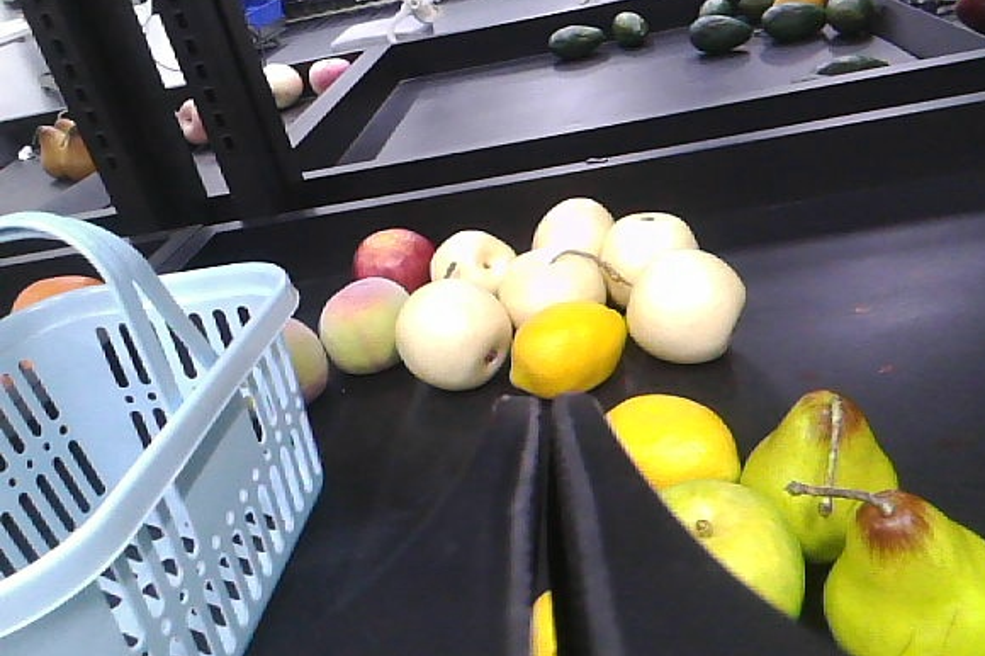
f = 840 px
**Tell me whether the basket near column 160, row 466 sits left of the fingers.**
Yes.

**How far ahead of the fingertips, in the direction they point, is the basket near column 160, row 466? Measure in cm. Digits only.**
20.0

